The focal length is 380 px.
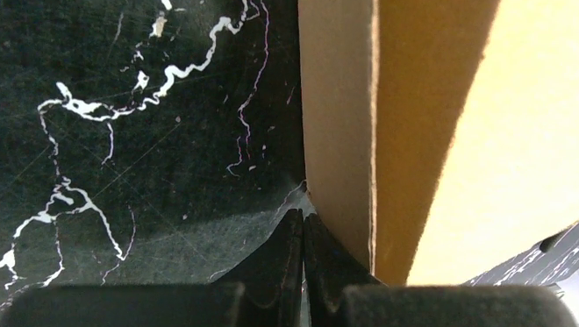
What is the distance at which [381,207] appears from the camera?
0.307 feet

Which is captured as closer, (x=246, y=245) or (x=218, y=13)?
(x=218, y=13)

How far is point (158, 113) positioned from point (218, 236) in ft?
0.200

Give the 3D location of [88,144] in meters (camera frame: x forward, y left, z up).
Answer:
(0.105, 0.054, 0.005)

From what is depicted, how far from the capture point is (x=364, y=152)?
0.293 feet

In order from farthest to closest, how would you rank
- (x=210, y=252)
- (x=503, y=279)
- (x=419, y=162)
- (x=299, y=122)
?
(x=503, y=279), (x=210, y=252), (x=299, y=122), (x=419, y=162)

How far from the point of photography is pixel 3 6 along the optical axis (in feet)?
0.260

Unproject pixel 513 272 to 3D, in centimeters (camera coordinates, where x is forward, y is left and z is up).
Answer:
(38.8, -24.1, -11.7)

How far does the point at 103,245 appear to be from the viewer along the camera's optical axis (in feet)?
0.424

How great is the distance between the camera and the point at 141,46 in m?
0.095

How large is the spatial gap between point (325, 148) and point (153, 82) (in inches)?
1.99

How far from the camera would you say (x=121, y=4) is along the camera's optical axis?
8.7 cm

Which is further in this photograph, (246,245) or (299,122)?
(246,245)

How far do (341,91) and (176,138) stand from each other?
5.3cm

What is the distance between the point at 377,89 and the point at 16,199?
0.327ft

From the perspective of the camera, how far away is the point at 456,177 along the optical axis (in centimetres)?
9.0

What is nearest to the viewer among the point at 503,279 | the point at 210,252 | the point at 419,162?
the point at 419,162

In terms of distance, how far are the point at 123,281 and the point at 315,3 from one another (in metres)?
0.119

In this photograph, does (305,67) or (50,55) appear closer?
(50,55)

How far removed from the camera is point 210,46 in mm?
102

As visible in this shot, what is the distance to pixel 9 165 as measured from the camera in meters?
0.099

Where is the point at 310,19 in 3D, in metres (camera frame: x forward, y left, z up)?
(0.098, -0.005, 0.037)

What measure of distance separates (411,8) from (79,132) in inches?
3.40
